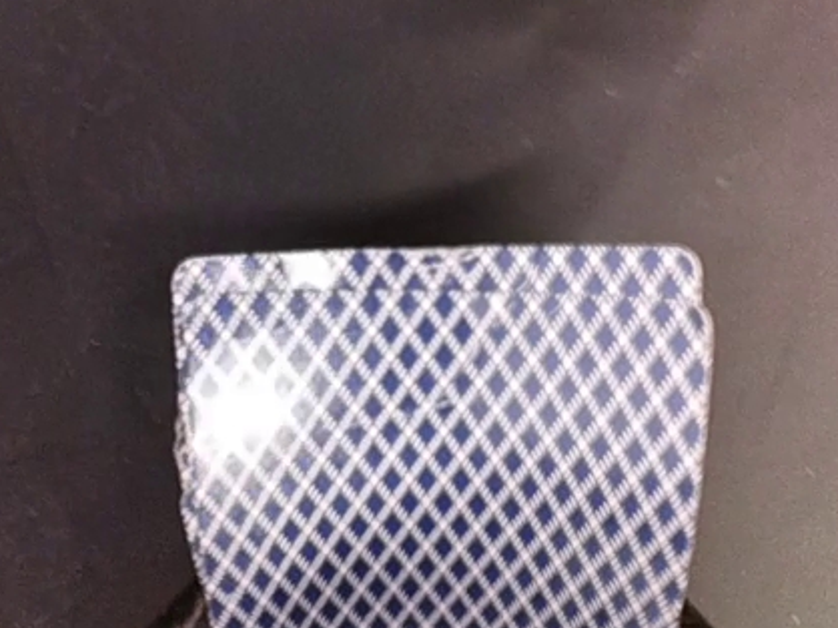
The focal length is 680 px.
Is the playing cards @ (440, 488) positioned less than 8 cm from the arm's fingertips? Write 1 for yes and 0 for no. 1
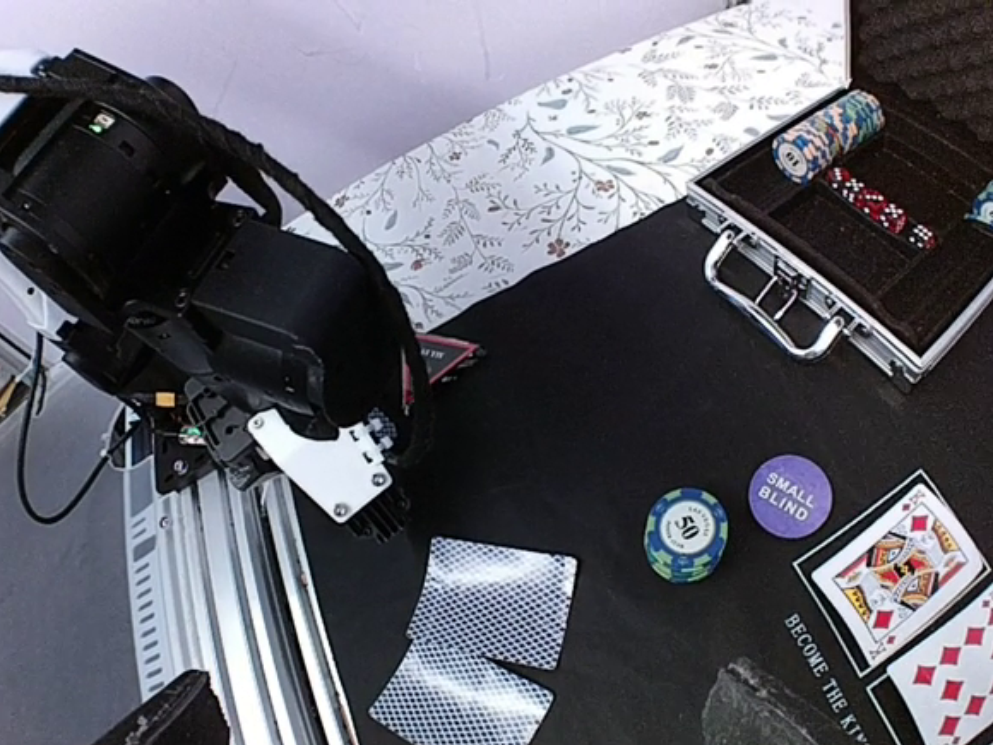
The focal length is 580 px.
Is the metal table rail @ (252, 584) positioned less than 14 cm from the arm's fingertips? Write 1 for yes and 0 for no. 0
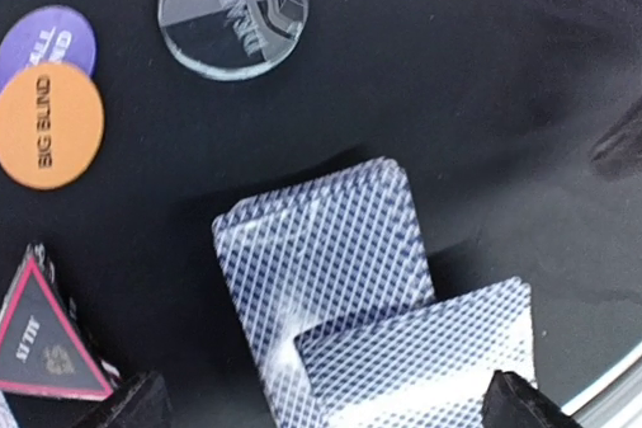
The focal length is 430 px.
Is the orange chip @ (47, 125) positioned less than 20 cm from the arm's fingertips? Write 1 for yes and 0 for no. 1
